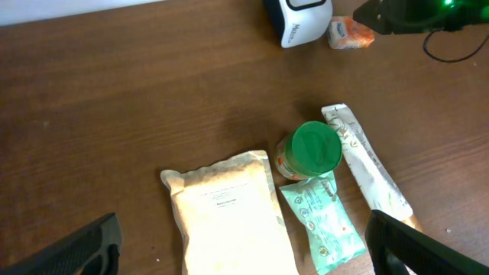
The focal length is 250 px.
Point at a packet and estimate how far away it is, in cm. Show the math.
Location: (226, 208)
Edge pixels: (182, 233), (280, 211)
Apparent span = √((280 - 182)² + (233 - 211)²) = 100 px
True span ≈ 13.3 cm
Distance = focal length · true span / apparent span = 250 · 13.3 / 100 = 33.2 cm
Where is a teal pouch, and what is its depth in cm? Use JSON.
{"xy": [337, 245], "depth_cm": 32.1}
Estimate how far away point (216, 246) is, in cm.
31.2
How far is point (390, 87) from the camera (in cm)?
44.5
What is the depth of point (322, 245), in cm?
32.1
